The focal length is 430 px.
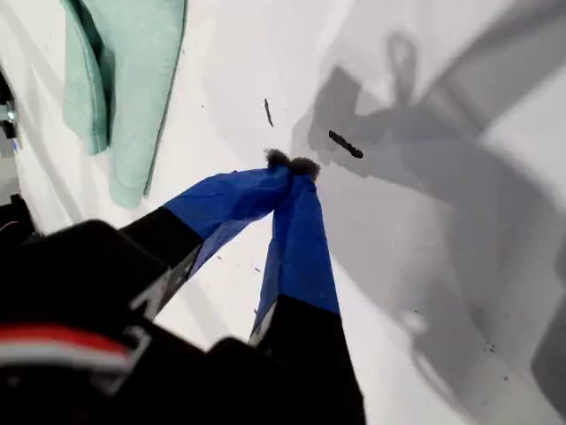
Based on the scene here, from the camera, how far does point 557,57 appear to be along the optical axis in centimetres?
9.2

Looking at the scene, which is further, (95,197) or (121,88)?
(95,197)

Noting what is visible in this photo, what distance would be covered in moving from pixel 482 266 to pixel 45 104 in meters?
0.390

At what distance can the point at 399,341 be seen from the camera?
0.509 feet

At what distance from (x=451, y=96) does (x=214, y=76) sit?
0.338 ft

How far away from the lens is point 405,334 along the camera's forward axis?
5.97 inches

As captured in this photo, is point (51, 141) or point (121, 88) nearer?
point (121, 88)

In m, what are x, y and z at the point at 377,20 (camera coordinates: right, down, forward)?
(0.026, -0.052, 0.118)

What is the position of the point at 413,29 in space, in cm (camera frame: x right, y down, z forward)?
(3.4, -4.7, 11.2)

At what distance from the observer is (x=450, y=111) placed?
0.112 m

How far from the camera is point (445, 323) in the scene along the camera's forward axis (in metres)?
0.137

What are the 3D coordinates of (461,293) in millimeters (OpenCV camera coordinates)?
(54, 24, 129)

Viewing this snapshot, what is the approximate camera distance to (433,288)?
0.136m

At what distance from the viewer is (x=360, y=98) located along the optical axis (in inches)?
5.15

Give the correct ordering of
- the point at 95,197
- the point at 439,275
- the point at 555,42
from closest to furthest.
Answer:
1. the point at 555,42
2. the point at 439,275
3. the point at 95,197

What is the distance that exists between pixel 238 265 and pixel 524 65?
152 millimetres

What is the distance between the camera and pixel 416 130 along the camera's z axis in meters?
0.121

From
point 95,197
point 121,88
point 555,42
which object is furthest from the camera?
point 95,197

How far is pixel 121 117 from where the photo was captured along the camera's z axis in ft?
0.791

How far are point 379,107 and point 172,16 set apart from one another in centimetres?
10.1

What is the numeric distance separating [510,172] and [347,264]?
0.226 feet

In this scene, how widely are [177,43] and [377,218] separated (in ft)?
0.369

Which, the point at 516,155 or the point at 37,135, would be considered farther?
the point at 37,135
